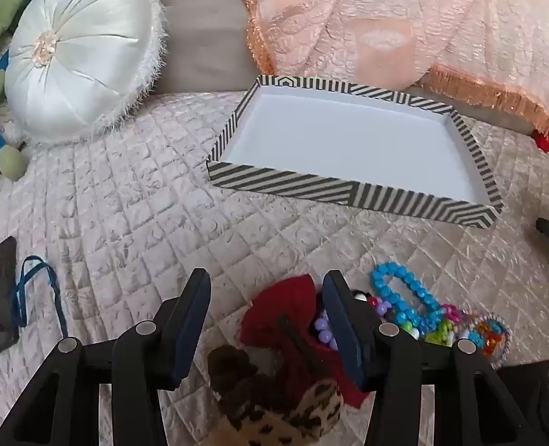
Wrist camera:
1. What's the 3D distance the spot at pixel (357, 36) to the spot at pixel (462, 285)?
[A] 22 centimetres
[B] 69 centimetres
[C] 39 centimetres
C
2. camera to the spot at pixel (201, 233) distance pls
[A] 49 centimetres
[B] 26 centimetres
B
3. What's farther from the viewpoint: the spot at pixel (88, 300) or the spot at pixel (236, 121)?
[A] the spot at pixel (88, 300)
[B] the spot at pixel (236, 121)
B
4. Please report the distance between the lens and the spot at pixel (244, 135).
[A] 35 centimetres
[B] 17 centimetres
A
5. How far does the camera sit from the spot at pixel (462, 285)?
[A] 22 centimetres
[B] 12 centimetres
A
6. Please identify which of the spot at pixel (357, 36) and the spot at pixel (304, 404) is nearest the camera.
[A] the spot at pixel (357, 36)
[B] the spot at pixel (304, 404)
B
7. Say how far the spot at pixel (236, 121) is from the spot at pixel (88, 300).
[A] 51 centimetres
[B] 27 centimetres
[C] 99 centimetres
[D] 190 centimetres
B
